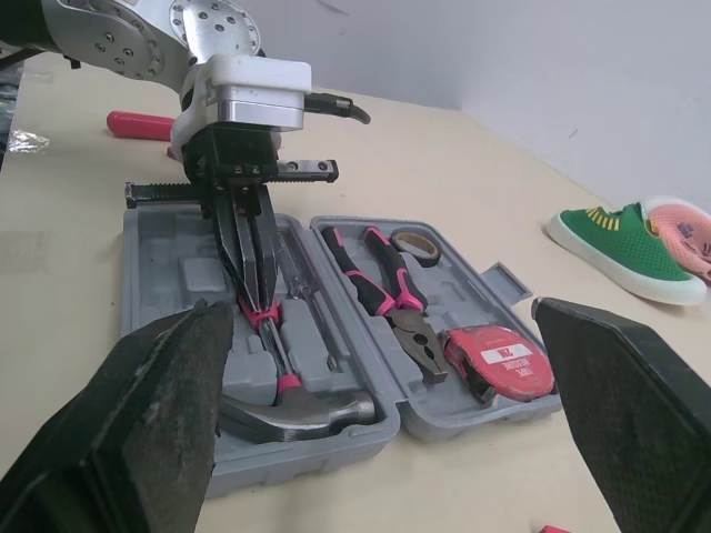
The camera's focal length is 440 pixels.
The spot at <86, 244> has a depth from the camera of 0.262 meters.
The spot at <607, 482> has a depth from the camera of 0.073 meters.
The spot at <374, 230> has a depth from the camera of 0.353 meters.
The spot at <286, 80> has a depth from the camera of 0.203 meters.
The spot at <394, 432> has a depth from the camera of 0.193 meters.
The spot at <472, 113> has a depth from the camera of 0.930 meters.
